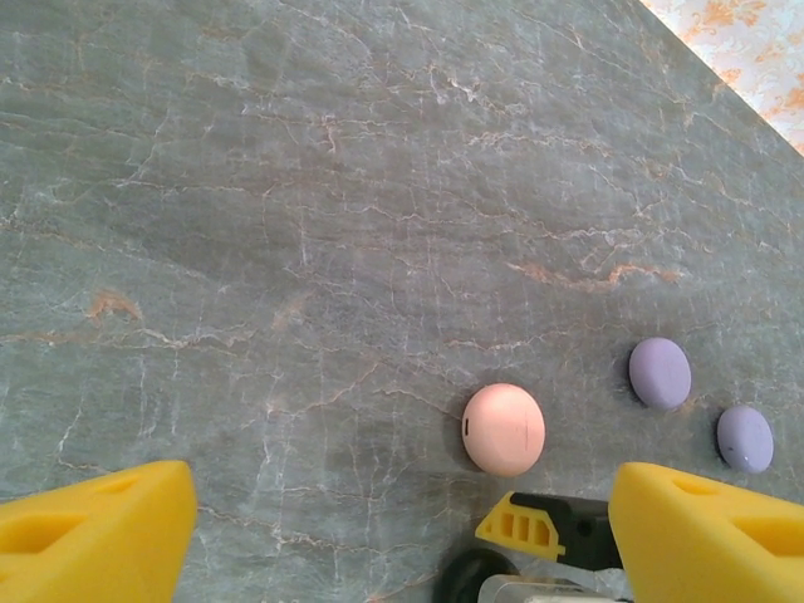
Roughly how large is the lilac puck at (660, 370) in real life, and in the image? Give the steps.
Physical size ≈ 4.8 cm
Endpoints: (660, 338), (660, 408)
Size in pixels = 408 - 338 = 70 px
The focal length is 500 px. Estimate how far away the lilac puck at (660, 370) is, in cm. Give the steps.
Depth = focal length * physical size / size in pixels = 500 * 4.8 / 70 = 34.3 cm
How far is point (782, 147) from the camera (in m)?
0.524
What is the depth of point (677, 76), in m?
0.452
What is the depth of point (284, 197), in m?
0.251
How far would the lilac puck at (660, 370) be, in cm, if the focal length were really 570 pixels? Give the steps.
Depth = focal length * physical size / size in pixels = 570 * 4.8 / 70 = 39.1 cm
